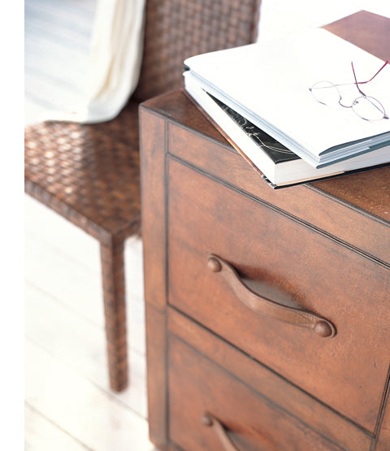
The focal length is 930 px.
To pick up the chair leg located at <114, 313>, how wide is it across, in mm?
42 mm

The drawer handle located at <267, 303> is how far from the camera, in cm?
145.4 cm

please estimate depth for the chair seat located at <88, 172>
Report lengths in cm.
204.3 cm

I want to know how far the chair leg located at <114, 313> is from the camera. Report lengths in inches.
79.2 in

